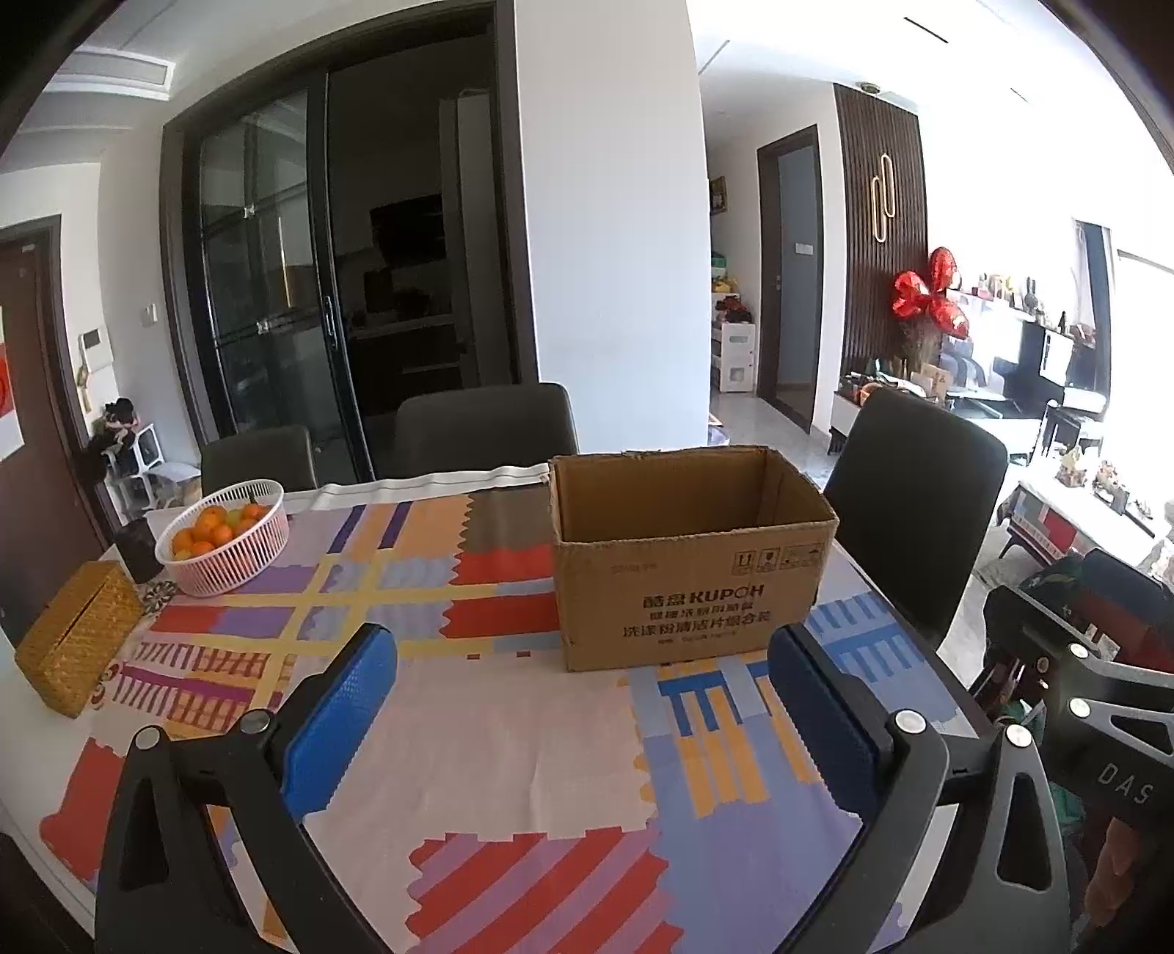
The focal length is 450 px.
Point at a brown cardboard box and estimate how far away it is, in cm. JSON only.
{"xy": [682, 555], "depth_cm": 32.6}
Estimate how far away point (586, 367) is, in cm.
147.4
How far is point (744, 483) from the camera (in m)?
0.464
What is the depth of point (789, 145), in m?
2.175
